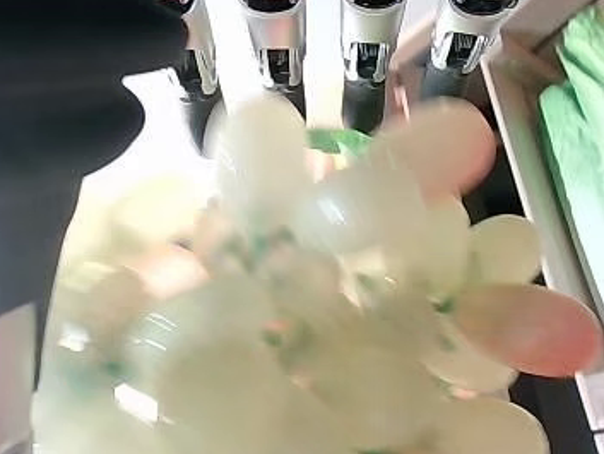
Of the two, pixel column 539, row 131 and pixel column 404, row 227, the farther is pixel column 539, row 131.
Pixel column 302, row 131 has a depth from the camera of 12 cm.
From the look of it, pixel column 94, row 316 is 12 cm from the camera.
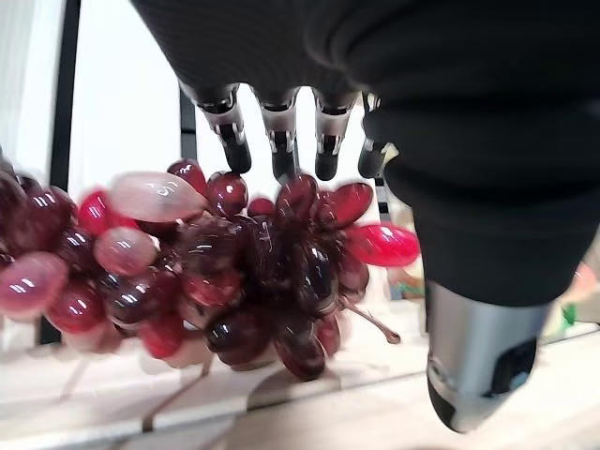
Of the two, pixel column 103, row 412 and pixel column 537, row 337, the farther is pixel column 103, row 412.
Pixel column 223, row 287 has a depth from the camera of 10 cm.
From the look of it, pixel column 15, row 379 is 12 cm from the camera.
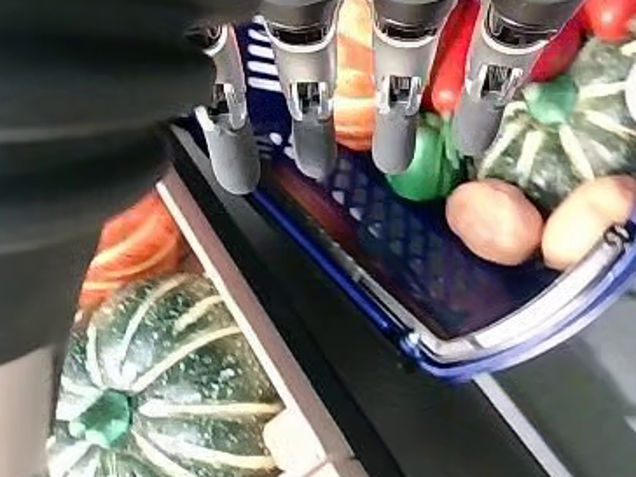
Of the two, pixel column 103, row 238 and pixel column 236, row 67, the farther is pixel column 103, row 238.
Pixel column 186, row 221 has a depth from the camera of 44 cm.
From the look of it, pixel column 549, row 259 is 45 cm from the camera.
